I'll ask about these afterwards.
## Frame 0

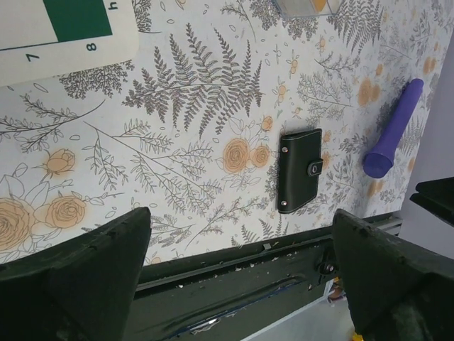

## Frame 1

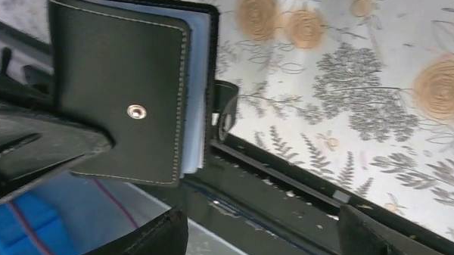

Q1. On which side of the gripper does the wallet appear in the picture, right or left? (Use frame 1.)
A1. Left

